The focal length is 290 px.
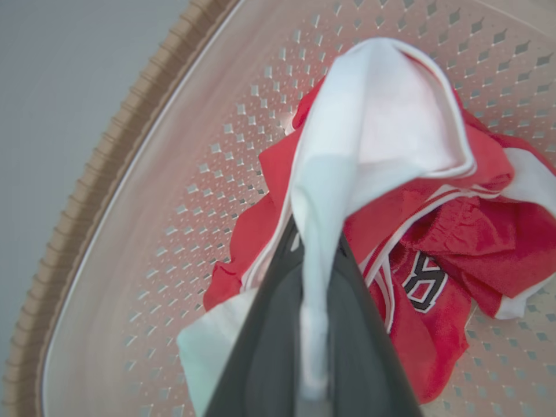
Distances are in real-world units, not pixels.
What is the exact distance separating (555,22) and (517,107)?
0.062 m

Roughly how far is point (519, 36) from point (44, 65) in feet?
1.423

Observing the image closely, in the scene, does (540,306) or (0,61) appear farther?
(0,61)

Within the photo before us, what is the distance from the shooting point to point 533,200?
0.153m

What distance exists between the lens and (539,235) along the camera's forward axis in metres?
0.159

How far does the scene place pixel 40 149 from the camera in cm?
32.0

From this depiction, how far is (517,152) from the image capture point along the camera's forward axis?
0.162 metres

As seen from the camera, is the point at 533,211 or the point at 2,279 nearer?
the point at 533,211

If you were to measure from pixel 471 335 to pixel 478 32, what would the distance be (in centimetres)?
20.7

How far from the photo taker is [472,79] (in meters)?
0.163

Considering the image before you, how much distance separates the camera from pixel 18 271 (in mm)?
323

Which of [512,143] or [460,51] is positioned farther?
[512,143]

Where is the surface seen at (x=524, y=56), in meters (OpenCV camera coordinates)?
(0.130, -0.080, 0.132)

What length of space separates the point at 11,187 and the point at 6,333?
16.0cm

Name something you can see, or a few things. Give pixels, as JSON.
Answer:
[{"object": "clothing", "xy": [455, 243]}]

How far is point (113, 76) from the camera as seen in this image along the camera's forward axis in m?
0.302

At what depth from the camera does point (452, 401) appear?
19.3cm

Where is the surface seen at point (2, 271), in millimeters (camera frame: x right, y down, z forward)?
(-303, 69, 328)
